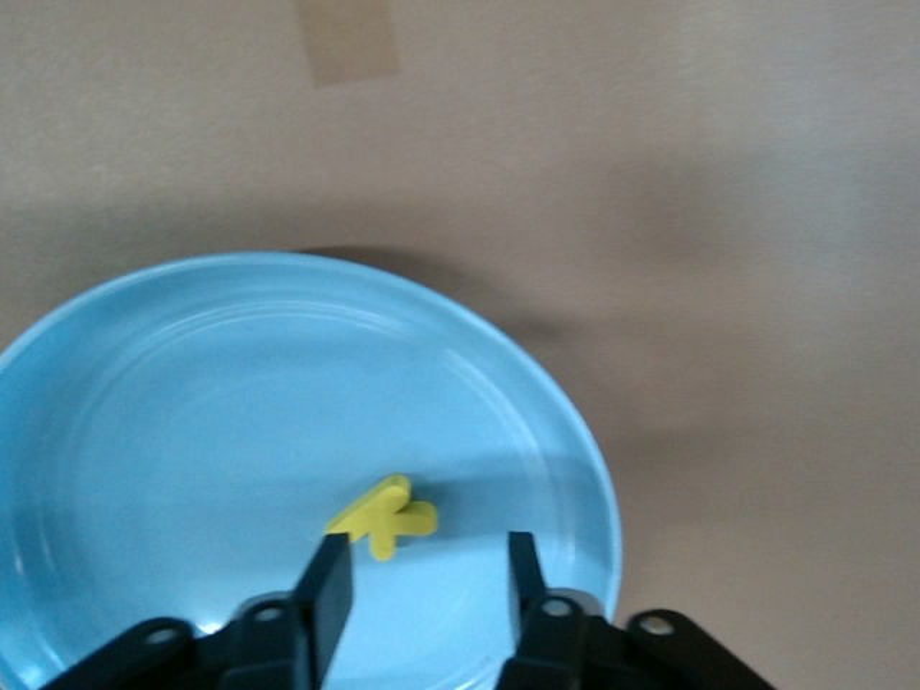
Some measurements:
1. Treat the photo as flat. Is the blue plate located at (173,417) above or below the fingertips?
above
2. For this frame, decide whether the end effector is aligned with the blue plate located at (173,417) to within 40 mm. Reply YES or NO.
NO
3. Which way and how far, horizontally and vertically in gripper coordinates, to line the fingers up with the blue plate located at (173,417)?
left: 78 mm; up: 42 mm
